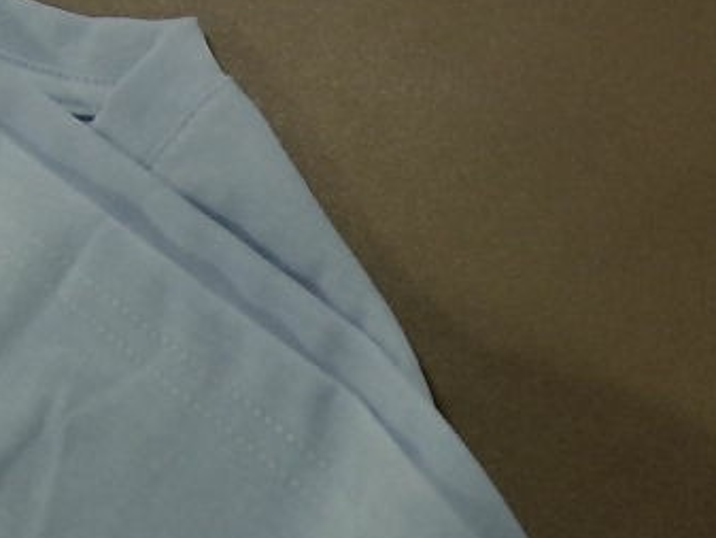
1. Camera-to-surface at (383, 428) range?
About 17.6 centimetres
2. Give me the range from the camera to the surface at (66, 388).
About 19.5 centimetres
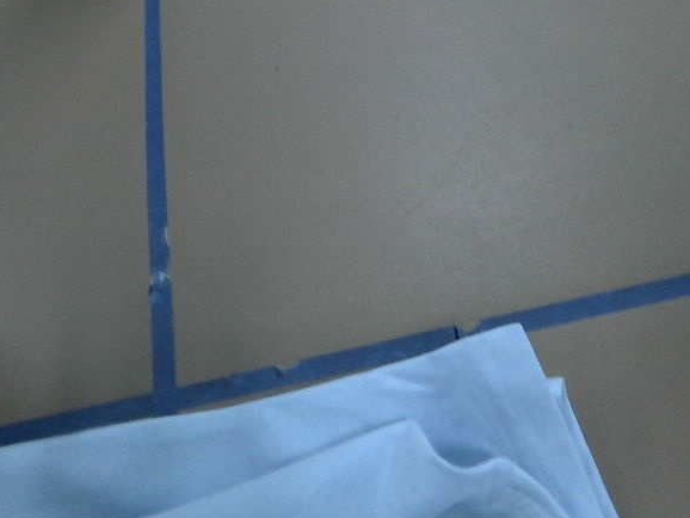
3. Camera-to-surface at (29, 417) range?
About 23.6 centimetres
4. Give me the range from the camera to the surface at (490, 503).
About 20.1 centimetres
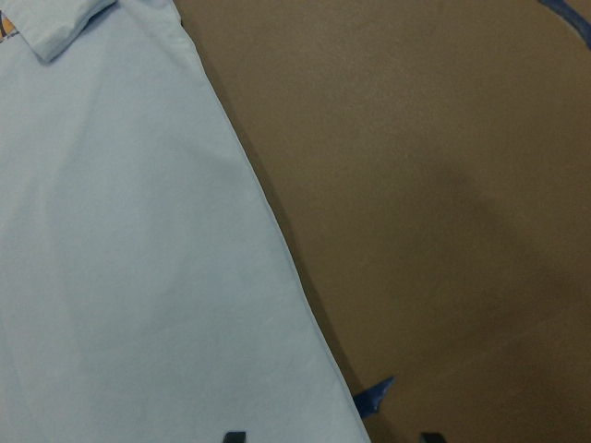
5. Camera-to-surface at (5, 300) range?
About 28.6 centimetres
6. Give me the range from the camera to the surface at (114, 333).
About 25.3 centimetres
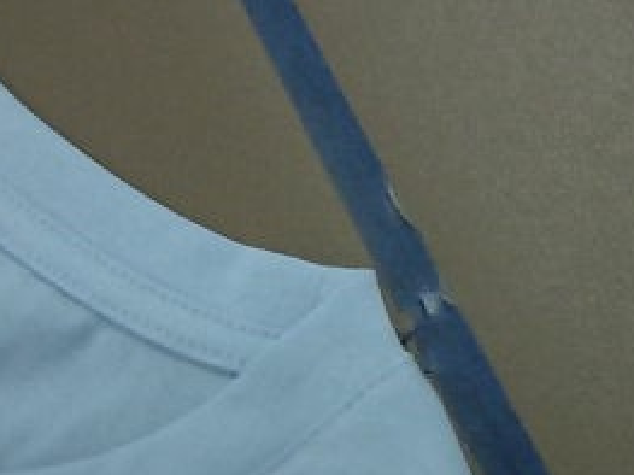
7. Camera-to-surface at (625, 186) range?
About 20.3 centimetres
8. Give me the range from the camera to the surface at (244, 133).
About 23.2 centimetres
